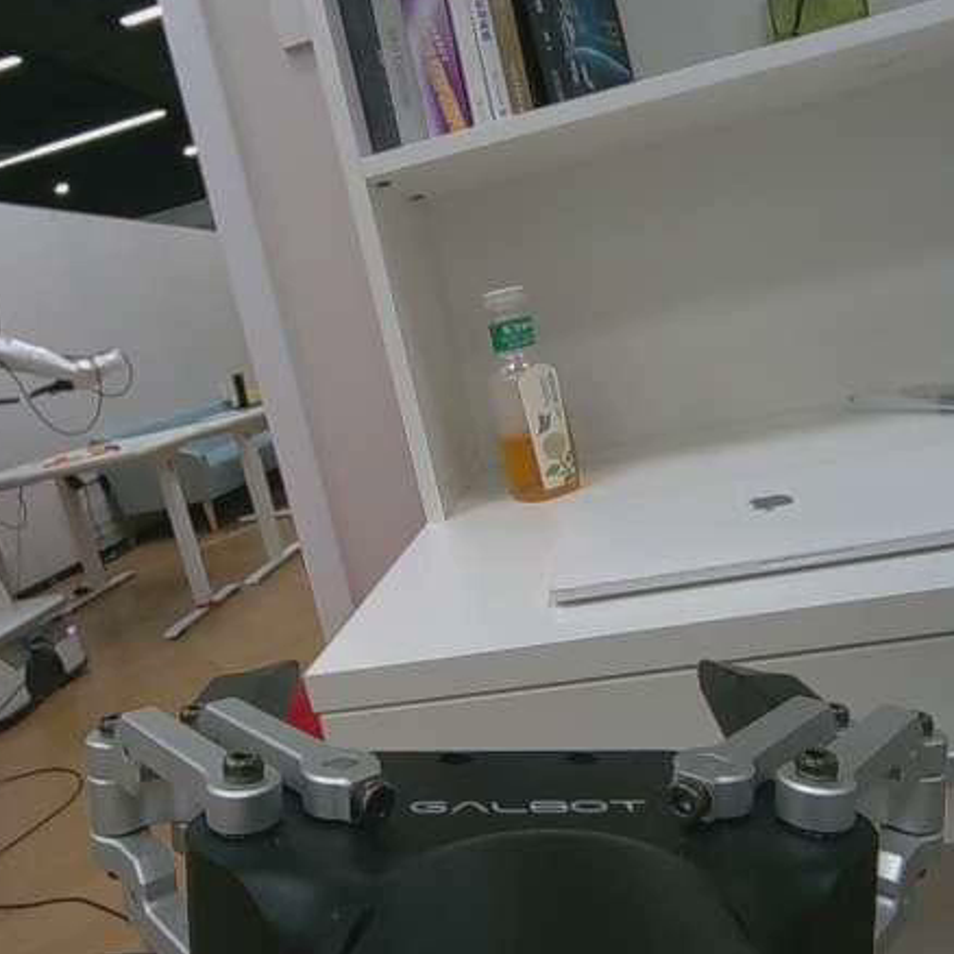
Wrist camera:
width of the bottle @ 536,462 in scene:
6.3 centimetres.
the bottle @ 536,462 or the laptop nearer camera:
The laptop.
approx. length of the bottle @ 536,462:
19.6 centimetres.
